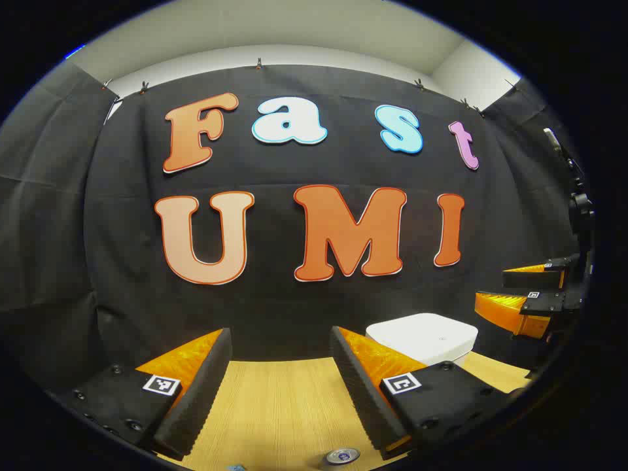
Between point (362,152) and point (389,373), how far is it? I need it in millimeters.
627 mm

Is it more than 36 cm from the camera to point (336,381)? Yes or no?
yes

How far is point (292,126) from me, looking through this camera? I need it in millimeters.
539 mm

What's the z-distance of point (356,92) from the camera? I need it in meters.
0.576 m

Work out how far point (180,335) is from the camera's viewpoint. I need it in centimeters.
49.3 cm

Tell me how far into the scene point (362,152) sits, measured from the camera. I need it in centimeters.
57.9 cm

